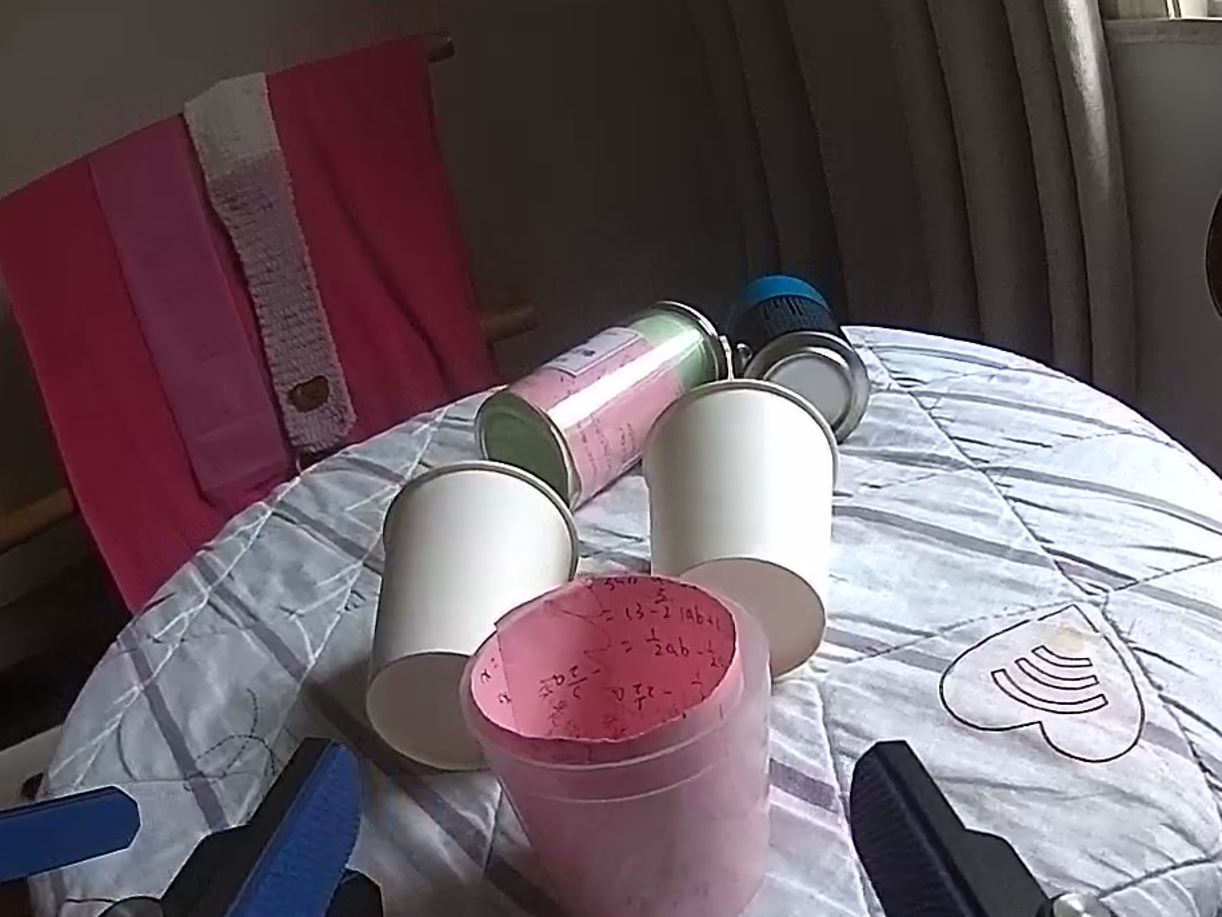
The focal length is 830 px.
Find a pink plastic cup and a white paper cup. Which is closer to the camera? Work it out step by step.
Pink plastic cup: pixel (613, 702), depth ≈ 20.7 cm
White paper cup: pixel (479, 539), depth ≈ 26.0 cm
Compare the depths: 20.7 < 26.0
Closer: pink plastic cup
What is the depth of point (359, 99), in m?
1.04
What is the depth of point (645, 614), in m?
0.20
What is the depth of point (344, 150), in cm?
105.4
